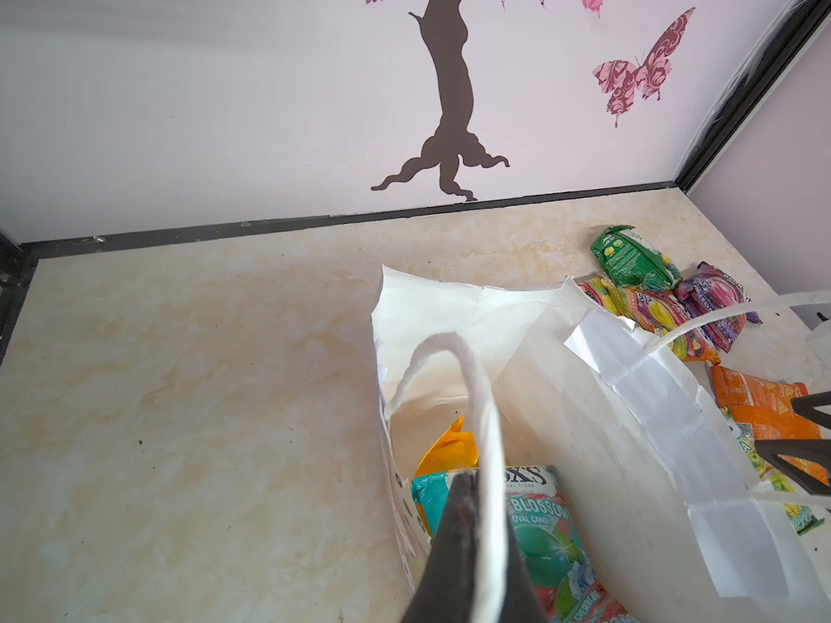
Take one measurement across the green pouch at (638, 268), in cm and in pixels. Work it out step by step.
Real span ≈ 13.0 cm
Edge pixels: (601, 235), (663, 289)
Apparent span = √((663 − 601)² + (289 − 235)²) = 82 px
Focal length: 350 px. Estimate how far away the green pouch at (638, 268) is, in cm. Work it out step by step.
Distance = focal length × real span / apparent span = 350 × 13.0 / 82 = 55.5 cm
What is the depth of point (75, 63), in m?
0.34
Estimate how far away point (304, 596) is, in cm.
30.5
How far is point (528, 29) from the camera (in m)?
0.49
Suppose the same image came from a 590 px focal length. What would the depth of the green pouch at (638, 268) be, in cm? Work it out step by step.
Distance = focal length × real span / apparent span = 590 × 13.0 / 82 = 93.5 cm
